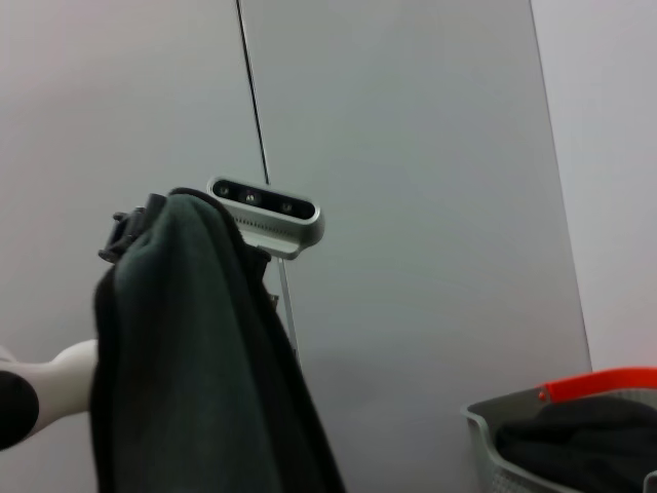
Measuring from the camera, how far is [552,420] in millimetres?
567

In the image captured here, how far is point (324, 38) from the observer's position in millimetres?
817

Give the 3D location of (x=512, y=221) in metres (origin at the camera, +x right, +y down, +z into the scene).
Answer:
(0.235, -0.036, 0.825)

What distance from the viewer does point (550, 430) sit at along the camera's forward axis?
0.55 m

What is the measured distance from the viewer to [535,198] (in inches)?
32.78

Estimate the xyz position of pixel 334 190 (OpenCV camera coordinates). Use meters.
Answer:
(-0.002, -0.075, 0.799)

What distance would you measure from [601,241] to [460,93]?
0.26 meters

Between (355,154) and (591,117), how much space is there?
295 millimetres

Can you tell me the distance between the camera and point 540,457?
1.686 feet

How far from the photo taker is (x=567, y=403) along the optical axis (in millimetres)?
608

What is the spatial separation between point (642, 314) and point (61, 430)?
2.272 feet

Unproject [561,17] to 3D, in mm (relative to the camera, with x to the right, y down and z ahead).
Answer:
(291, -298, 811)

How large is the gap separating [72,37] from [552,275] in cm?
68.3

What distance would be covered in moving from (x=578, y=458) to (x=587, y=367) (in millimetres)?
372

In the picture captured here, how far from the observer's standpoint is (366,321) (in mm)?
787

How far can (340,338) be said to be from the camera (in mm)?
781

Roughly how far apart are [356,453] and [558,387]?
0.25 meters

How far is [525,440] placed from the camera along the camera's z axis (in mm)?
555
